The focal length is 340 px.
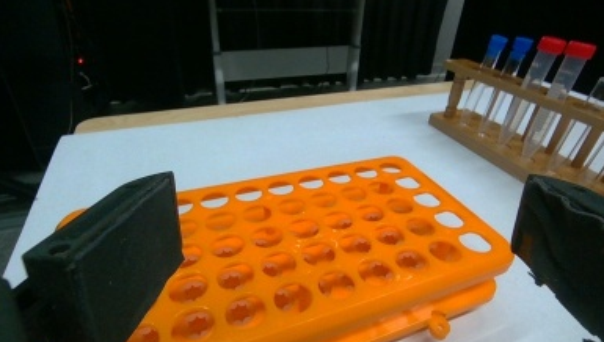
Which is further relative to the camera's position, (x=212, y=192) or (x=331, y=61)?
(x=331, y=61)

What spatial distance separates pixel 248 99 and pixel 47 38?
1096 millimetres

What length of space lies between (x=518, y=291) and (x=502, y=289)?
0.034ft

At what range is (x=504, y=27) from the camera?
1271 millimetres

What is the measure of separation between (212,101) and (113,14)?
2.239 feet

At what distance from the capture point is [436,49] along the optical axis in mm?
2678

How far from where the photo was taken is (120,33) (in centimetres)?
163.4

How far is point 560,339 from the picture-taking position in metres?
0.20

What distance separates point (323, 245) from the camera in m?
0.19

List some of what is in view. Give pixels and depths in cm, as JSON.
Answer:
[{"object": "orange rack", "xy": [311, 250], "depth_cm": 18.9}]

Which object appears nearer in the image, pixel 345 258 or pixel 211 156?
pixel 345 258

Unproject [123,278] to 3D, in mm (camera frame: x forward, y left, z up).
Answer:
(67, 35, -21)

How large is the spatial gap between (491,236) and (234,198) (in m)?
0.16

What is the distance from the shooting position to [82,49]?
5.570 ft

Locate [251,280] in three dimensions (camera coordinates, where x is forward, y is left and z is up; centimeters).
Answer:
(16.9, 2.5, -5.4)

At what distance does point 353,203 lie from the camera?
22.4 centimetres

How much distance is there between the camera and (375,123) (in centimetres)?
45.6

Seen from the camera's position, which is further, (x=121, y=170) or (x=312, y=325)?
(x=121, y=170)
